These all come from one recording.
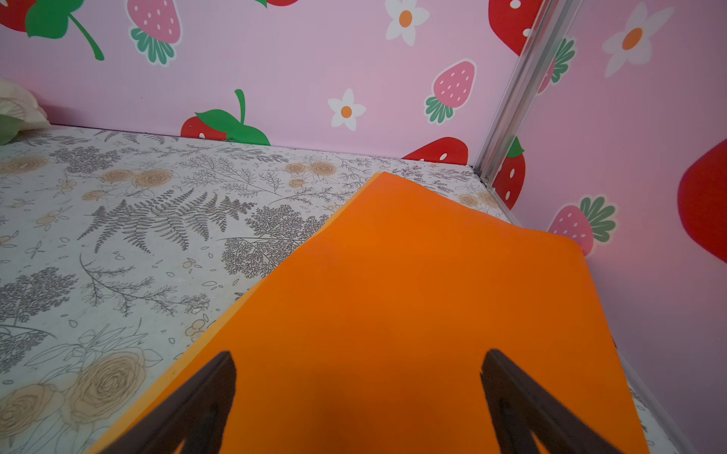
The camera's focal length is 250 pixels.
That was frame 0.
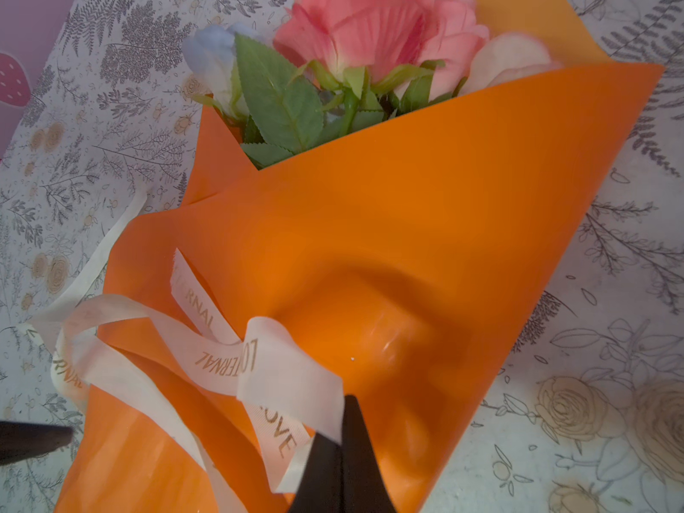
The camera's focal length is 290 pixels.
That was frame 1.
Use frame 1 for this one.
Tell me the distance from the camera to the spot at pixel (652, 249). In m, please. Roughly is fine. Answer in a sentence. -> I'd estimate 0.14 m.
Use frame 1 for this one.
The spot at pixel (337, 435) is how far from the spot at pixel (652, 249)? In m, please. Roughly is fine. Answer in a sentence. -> That's roughly 0.17 m.
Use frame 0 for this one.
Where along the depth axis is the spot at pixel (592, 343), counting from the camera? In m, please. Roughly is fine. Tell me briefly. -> Around 0.21 m.
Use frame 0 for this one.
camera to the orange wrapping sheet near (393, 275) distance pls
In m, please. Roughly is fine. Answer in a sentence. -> I'd say 0.23 m.
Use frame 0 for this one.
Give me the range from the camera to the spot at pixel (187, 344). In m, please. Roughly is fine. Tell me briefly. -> Maybe 0.18 m.
